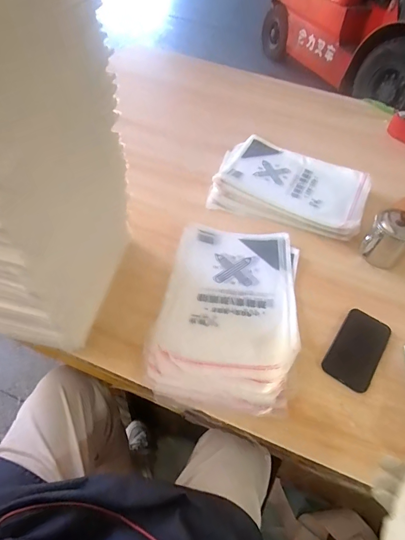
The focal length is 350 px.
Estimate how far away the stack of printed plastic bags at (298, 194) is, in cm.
84.5
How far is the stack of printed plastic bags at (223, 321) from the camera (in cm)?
63.7
